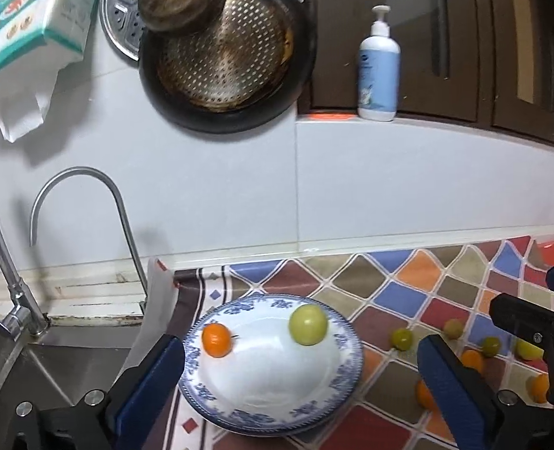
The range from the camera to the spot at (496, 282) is 0.40 m.
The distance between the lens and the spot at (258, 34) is 0.29 m.
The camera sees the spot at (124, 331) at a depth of 0.38 m.
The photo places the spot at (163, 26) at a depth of 0.24 m.
